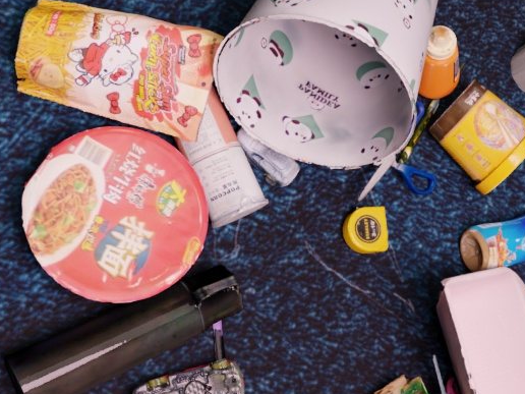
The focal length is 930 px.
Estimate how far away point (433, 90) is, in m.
1.26
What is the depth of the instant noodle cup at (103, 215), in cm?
102.0
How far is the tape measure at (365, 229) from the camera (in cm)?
116.7
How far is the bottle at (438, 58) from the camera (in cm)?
120.8
